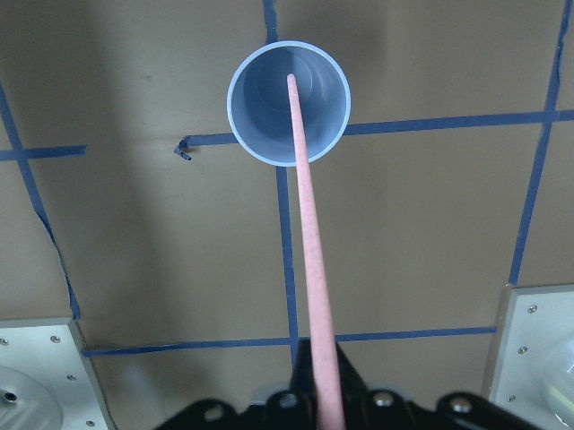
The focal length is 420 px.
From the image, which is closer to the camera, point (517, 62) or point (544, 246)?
point (517, 62)

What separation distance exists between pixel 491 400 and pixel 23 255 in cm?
57.4

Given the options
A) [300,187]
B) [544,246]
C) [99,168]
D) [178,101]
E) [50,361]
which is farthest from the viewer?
[50,361]

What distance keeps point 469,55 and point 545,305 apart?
0.29 meters

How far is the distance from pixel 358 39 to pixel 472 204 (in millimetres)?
195

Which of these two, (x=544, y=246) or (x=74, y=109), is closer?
(x=74, y=109)

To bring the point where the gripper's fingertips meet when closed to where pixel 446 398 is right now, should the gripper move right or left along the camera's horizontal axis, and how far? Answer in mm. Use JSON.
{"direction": "right", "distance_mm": 30}

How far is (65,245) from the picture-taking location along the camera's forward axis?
42.8cm

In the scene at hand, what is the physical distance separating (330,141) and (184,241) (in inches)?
8.46

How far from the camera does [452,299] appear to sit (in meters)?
0.46

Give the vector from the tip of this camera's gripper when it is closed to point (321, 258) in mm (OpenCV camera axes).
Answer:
(1, -41, 1)

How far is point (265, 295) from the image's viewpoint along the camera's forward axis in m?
0.46

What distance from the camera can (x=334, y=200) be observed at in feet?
1.34

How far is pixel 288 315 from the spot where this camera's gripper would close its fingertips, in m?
0.32

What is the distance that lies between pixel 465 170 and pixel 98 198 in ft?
1.17

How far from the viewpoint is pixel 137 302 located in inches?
18.13

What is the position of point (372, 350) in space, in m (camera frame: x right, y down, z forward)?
(0.100, 0.161, 0.496)

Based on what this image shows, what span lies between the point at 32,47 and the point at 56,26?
0.092 feet

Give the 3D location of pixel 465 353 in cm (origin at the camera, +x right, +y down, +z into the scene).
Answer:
(21.2, 16.6, 50.0)

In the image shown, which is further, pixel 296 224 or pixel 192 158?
pixel 296 224

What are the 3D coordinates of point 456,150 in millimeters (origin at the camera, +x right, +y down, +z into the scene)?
(156, -61, 389)

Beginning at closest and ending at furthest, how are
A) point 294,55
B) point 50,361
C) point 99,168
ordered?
point 294,55 → point 99,168 → point 50,361

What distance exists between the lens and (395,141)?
38.5cm

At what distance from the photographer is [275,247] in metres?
0.43

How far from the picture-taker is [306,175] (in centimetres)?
19.9

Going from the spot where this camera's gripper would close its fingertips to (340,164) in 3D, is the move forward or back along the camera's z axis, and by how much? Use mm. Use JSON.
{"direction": "forward", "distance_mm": 233}

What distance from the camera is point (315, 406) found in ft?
0.40
